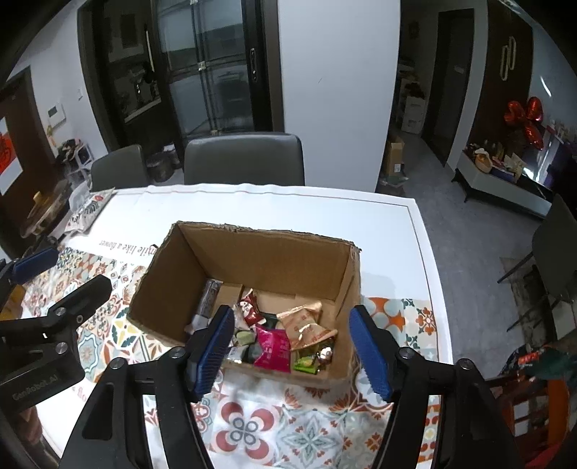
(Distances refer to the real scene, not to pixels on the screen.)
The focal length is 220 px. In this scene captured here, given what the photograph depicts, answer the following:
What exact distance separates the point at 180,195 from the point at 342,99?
937mm

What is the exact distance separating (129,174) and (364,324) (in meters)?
0.95

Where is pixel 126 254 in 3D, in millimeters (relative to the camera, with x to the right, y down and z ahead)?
(-402, 14, 433)

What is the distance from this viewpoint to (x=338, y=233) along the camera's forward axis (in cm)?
44.8

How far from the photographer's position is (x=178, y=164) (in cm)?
204.1

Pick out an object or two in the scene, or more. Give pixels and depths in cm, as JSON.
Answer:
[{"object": "pink packet", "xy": [274, 348], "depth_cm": 26.8}]

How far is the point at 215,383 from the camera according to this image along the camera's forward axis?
27.0 cm

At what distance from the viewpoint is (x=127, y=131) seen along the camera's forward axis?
1.39m

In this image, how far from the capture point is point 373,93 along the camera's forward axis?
88.8 cm

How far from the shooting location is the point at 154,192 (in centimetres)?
59.1

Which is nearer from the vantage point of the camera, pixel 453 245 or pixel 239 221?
pixel 239 221

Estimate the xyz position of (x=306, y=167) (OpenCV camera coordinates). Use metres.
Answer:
(0.092, -0.506, 1.320)

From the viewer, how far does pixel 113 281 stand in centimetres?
38.3

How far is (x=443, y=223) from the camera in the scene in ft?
4.79

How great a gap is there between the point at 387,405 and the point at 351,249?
233 millimetres

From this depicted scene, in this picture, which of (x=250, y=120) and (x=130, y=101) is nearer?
(x=250, y=120)

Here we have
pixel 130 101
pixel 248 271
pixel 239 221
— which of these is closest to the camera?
pixel 248 271

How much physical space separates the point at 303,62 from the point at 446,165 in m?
2.10
